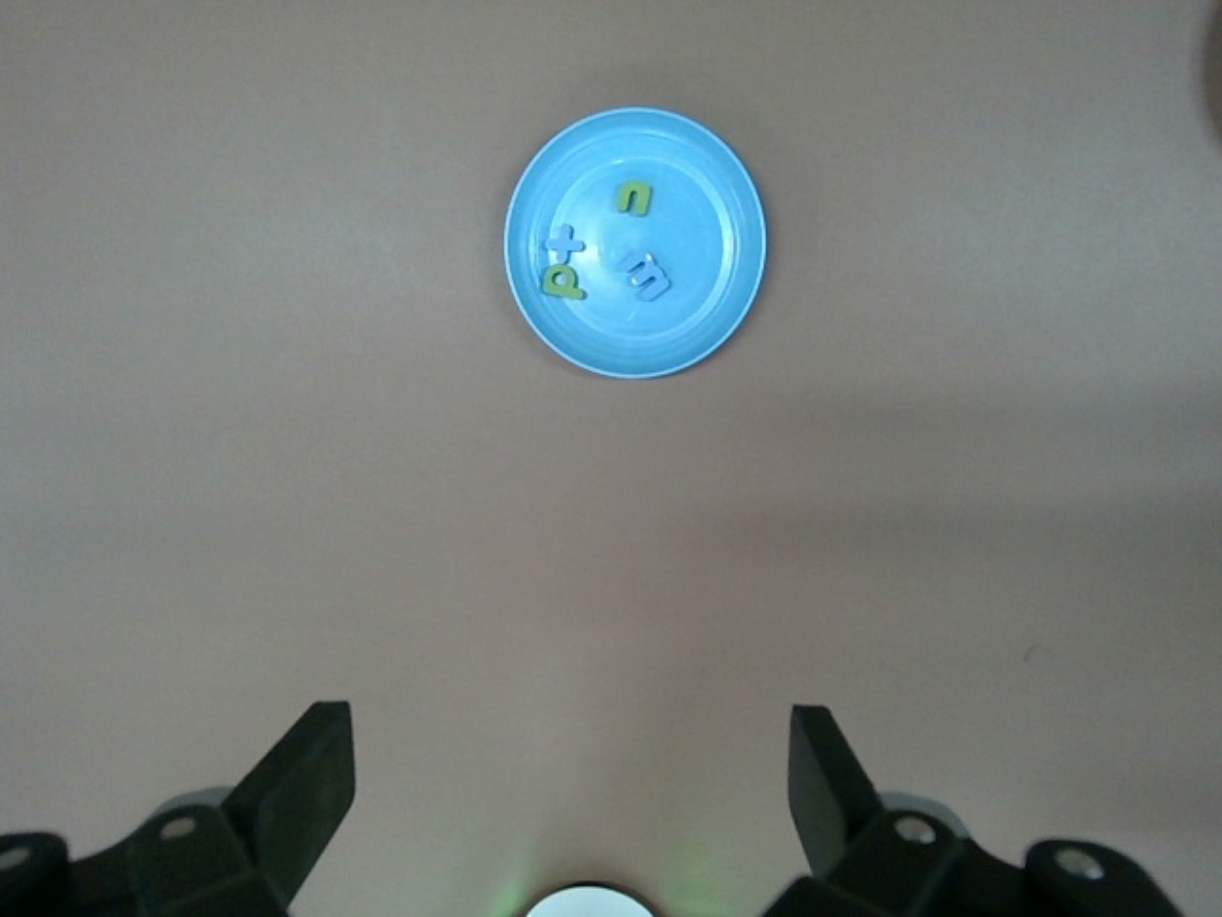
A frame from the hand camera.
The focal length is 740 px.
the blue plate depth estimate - 58.3 centimeters
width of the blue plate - 20.0 centimeters
